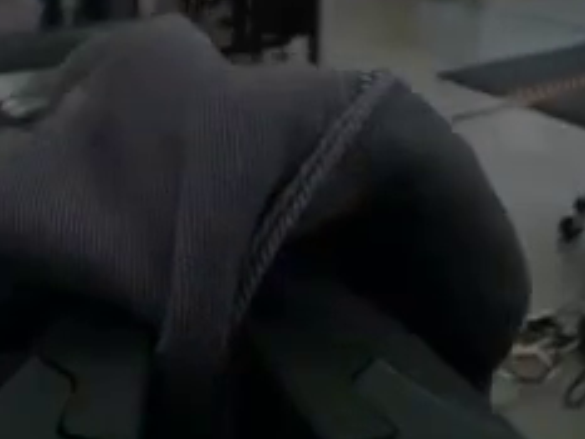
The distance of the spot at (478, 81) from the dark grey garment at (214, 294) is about 385 centimetres.
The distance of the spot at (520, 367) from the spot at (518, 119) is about 166 centimetres.
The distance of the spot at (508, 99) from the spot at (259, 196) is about 370 centimetres.
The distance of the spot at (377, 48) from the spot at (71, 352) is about 423 centimetres.
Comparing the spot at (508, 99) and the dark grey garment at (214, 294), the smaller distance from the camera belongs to the dark grey garment at (214, 294).
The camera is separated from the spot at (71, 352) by 7 centimetres.
